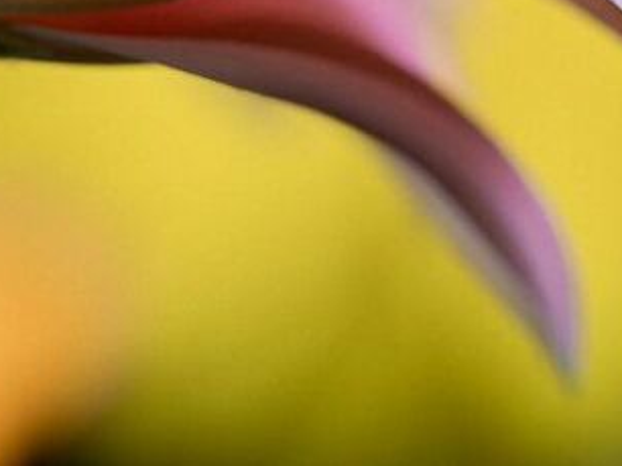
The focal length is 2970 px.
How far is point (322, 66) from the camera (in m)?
0.072
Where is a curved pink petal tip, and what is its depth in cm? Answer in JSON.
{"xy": [360, 90], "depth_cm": 7.3}
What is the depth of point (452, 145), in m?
0.073
